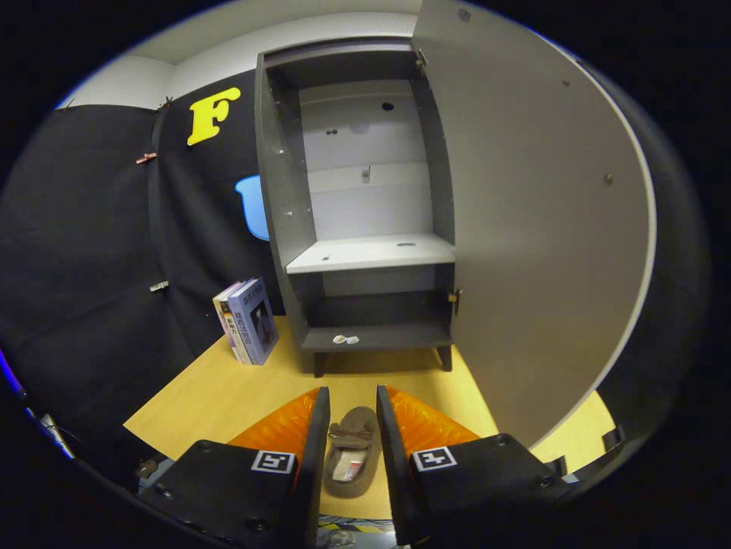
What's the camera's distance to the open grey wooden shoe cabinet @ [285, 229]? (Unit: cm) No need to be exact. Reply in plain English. 49 cm from the camera.
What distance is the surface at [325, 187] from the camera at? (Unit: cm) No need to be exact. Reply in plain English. About 69 cm.
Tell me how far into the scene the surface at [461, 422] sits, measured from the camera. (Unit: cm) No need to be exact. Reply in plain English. 40 cm from the camera.
